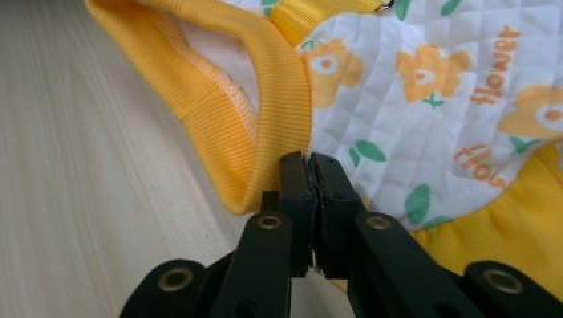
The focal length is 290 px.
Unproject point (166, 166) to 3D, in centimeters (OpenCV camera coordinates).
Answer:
(-5.5, 0.4, 13.9)

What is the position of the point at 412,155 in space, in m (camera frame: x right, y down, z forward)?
(0.043, -0.001, 0.095)

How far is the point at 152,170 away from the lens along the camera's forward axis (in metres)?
0.139

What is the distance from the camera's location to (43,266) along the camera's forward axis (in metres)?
0.129

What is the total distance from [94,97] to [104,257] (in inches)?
3.46

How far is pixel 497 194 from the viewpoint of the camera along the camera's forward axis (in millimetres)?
95

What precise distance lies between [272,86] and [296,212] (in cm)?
4.1

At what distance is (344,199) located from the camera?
0.238 ft

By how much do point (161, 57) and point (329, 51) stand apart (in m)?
0.063

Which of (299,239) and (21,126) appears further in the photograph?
(21,126)

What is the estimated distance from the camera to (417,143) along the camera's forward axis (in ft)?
0.316

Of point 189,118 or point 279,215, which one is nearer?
point 279,215

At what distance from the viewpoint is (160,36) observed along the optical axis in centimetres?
11.5

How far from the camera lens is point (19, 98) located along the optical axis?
16.6 cm

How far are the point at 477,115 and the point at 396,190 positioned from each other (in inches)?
1.51

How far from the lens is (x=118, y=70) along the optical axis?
0.163 m

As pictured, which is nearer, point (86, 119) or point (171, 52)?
point (171, 52)

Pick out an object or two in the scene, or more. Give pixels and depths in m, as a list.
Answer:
- yellow ribbed cuff (266,113): 0.090 m
- garment (425,100): 0.102 m
